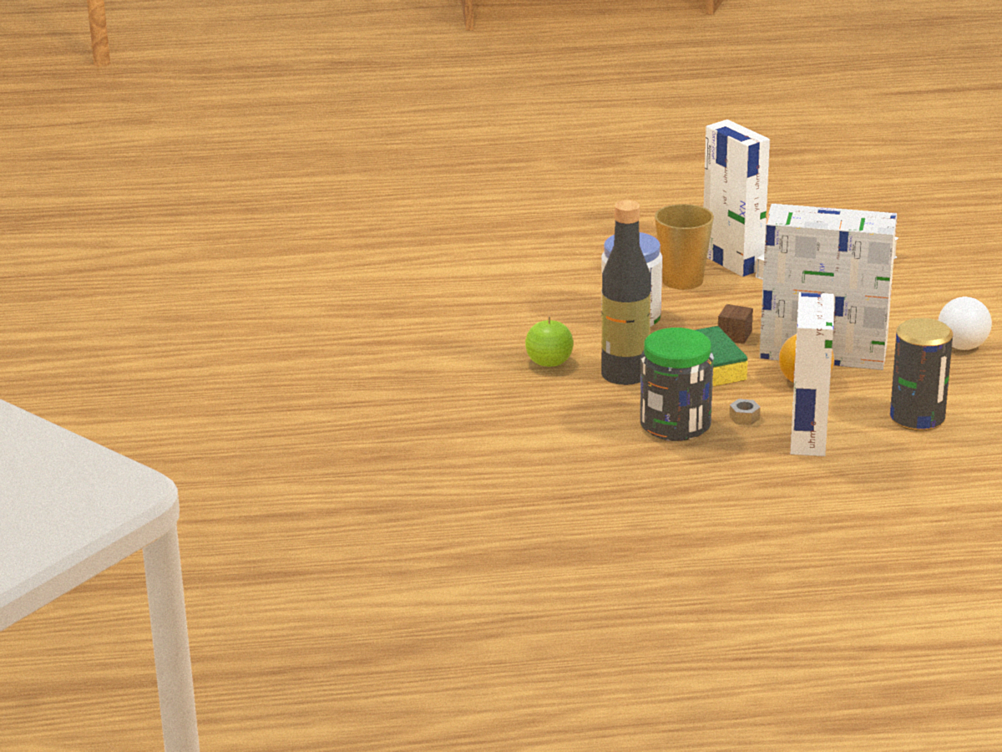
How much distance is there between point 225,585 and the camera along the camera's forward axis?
2.404 meters

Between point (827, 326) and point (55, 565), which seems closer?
point (55, 565)

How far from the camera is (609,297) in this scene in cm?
272.8

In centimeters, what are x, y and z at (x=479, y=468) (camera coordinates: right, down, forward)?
(-2.5, 10.8, 260.8)

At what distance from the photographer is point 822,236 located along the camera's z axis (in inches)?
107.50

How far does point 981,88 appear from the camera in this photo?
3621 millimetres

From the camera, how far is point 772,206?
9.132ft

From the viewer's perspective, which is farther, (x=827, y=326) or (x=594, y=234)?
(x=594, y=234)

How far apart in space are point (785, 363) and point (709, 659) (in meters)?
0.579

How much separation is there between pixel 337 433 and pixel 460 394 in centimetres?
17.2

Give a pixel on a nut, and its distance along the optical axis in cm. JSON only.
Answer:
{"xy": [744, 412], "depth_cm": 267.9}

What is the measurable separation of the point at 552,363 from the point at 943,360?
1.601 ft

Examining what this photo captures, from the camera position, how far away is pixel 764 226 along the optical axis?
3.021 meters

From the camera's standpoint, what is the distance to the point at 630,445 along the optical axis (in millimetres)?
2648

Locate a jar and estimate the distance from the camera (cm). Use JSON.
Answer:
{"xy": [676, 384], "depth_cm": 261.1}

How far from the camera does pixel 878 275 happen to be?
2.739 metres

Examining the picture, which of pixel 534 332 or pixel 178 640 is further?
pixel 534 332

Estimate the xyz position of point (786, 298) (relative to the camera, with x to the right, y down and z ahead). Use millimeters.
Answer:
(356, -96, 2782)

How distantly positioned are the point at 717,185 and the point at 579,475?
60.3 cm
